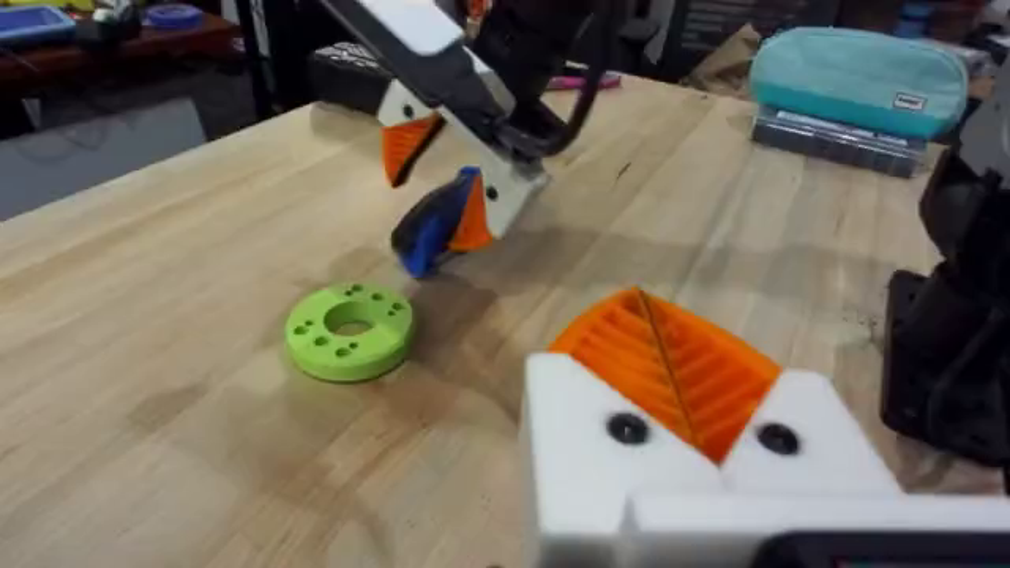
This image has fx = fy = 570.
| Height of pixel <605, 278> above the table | 0.0 inches. |
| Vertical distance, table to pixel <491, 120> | 5.9 inches. |
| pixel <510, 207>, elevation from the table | 3.7 inches. |
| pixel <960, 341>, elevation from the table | 1.8 inches. |
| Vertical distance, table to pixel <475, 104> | 6.3 inches. |
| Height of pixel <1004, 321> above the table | 2.9 inches. |
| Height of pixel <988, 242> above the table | 4.7 inches. |
